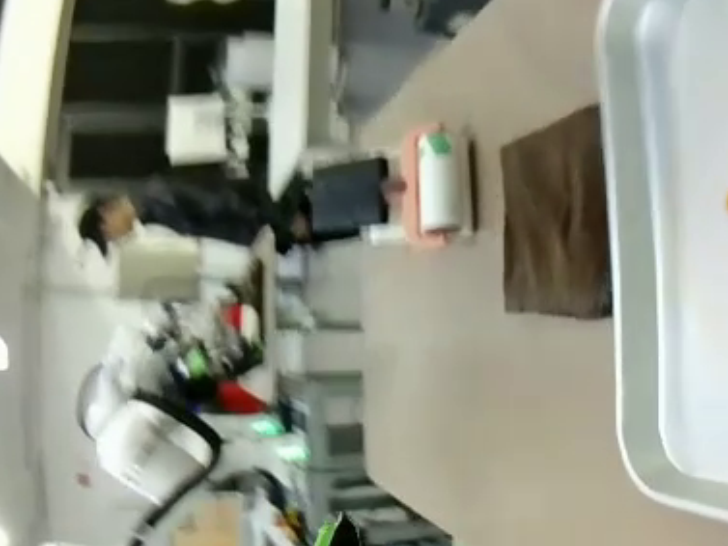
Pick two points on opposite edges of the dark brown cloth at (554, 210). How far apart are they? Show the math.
Physical size ≈ 15.9 cm
Edge pixels: (552, 123), (558, 316)
Apparent size = √((558 − 552)² + (316 − 123)²) = 193 px
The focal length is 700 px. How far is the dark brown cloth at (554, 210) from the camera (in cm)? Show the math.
Distance = focal length × physical size / apparent size = 700 × 15.9 / 193 = 57.7 cm
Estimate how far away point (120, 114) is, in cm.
578.3
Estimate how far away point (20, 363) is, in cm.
489.6
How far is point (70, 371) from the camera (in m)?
5.495
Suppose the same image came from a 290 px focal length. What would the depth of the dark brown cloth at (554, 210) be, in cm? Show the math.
Distance = focal length × physical size / apparent size = 290 × 15.9 / 193 = 23.9 cm
